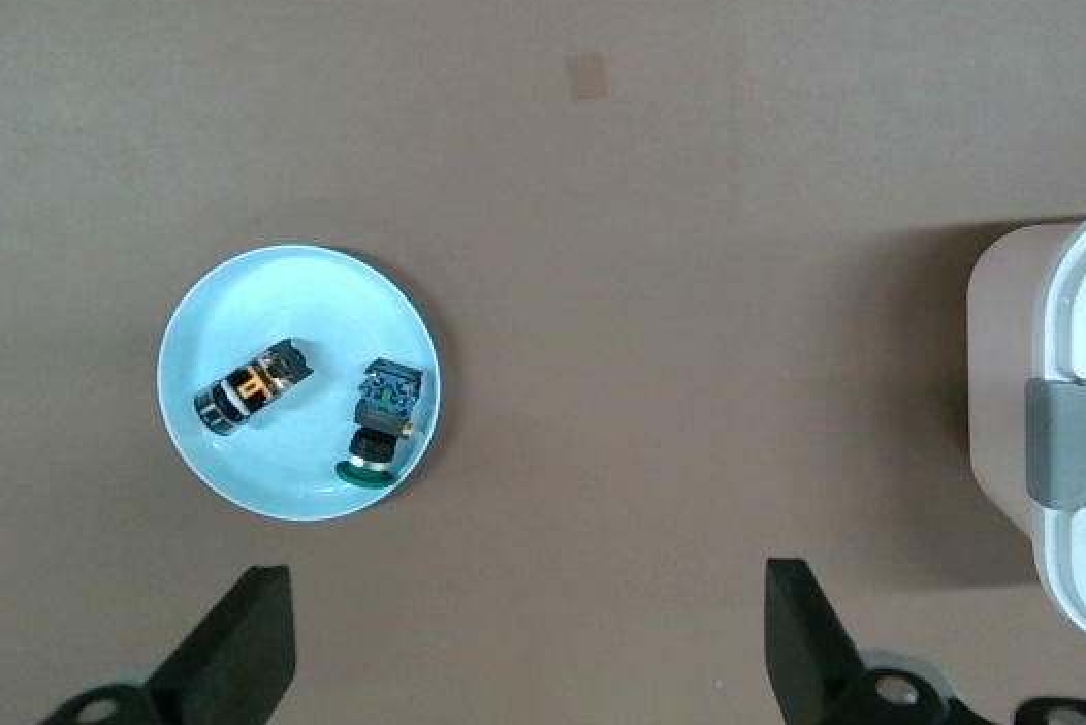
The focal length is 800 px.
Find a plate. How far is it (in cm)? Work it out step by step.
Pixel: (314, 296)
Edge pixels: (157, 383), (438, 383)
Size in pixels = 438 - 157 = 281 px
Physical size ≈ 18.4 cm
Distance from the camera = focal length × physical size / size in pixels = 800 × 18.4 / 281 = 52.4 cm
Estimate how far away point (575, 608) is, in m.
0.561
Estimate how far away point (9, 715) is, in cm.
56.7
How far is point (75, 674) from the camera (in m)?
0.564
